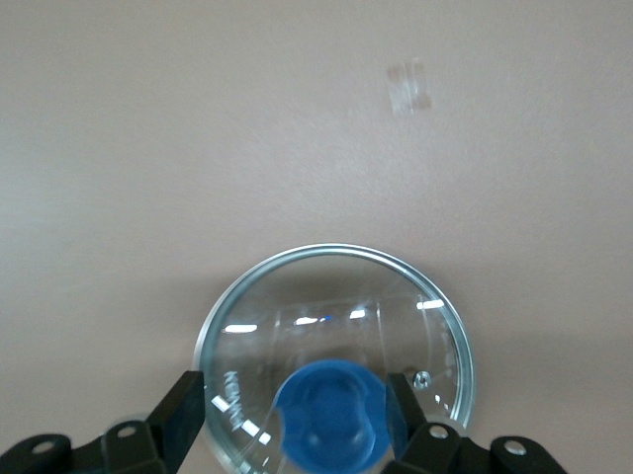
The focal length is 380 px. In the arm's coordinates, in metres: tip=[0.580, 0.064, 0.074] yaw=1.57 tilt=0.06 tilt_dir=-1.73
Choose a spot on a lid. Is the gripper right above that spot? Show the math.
Lid: at (300, 345)
Going straight down, the gripper lands at: (300, 365)
Gap right in the image ≈ -0.006 m
Gap up in the image ≈ -0.008 m (measured in the arm's xy plane; from this camera angle, the point appears above the landing spot)
Image right, in the arm's axes = (cos(yaw), sin(yaw)) = (cos(1.57), sin(1.57)) = (0.001, 1.000)
Image up, in the arm's axes = (-sin(yaw), cos(yaw)) = (-1.000, 0.001)
Move = gap right × image right + gap up × image up = -0.006 × (0.001, 1.000) + (-0.008) × (-1.000, 0.001) = (0.008, -0.006) m
Target = tip + move = (0.580, 0.064) + (0.008, -0.006) = (0.588, 0.058) m
Distance to move = √(0.008² + (-0.006)²) = 0.010 m
Lined up (within 0.02 m)? 0.010 < 0.02, so yes
